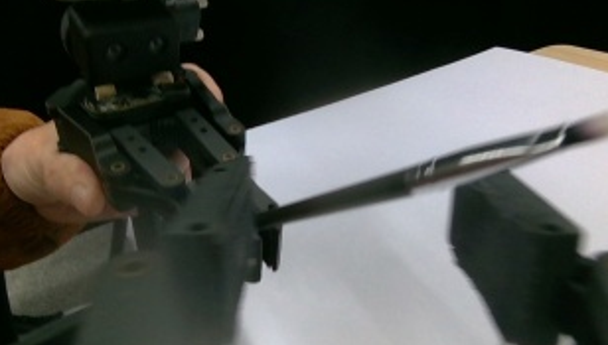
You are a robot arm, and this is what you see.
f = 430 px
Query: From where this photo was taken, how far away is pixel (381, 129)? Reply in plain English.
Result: Estimated at 0.441 meters.
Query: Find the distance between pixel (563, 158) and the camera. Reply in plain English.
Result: The depth is 0.328 meters.
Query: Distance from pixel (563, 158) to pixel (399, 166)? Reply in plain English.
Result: Just about 0.127 meters.
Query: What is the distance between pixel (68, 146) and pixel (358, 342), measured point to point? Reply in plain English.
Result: The distance is about 0.175 meters.
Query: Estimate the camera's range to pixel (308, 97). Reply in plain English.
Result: Maybe 0.877 meters.
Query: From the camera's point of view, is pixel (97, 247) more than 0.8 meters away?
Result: Yes.
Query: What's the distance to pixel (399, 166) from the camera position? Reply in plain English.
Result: Maybe 0.373 meters.
